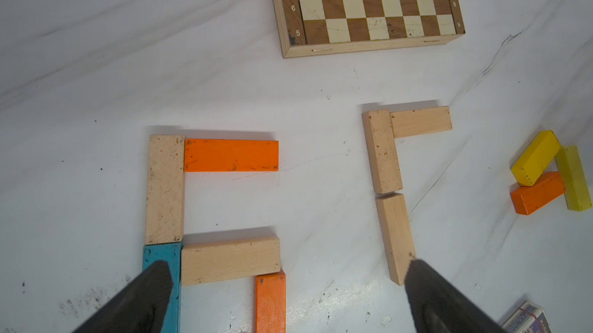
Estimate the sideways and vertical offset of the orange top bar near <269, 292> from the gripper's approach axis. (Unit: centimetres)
1.9 cm to the left / 14.1 cm down

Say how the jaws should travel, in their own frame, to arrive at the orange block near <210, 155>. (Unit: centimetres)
7.4 cm to the left / 3.4 cm down / 13.8 cm forward

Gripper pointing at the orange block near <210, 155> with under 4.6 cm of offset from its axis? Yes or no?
no

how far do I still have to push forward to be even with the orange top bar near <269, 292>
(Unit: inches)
about 3.3 in

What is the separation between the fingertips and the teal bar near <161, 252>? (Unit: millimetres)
about 167 mm

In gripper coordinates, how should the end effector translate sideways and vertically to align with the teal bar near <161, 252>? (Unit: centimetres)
11.0 cm to the left / 9.2 cm down

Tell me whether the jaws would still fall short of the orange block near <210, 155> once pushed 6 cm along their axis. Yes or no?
yes

